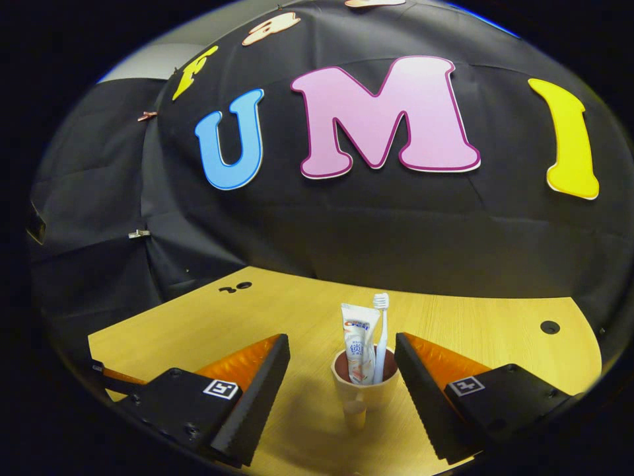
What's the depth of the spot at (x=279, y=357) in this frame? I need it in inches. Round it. It's 4 in away.
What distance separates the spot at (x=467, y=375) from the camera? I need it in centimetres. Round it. I'd say 6 cm.
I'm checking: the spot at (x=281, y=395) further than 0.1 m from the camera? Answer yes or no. Yes.
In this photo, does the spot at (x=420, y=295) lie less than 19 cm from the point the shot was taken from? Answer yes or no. No.
